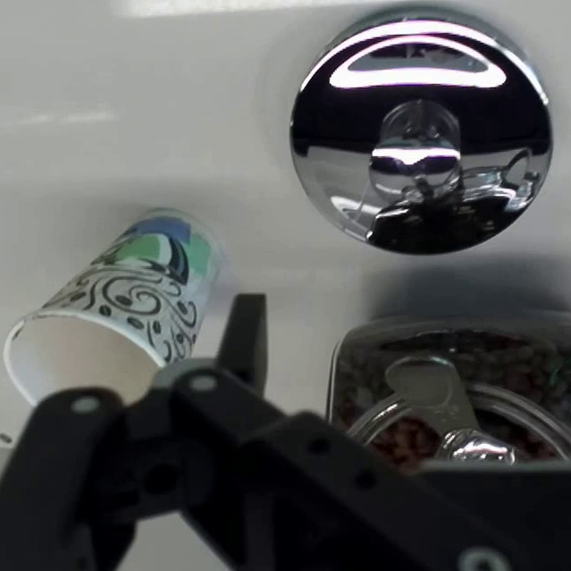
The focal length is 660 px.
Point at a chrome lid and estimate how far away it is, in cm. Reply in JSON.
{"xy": [421, 115], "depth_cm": 31.5}
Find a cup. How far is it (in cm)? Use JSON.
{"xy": [143, 288], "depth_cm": 32.6}
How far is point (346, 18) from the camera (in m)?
0.310
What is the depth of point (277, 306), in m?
0.423
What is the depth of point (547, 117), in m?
0.306
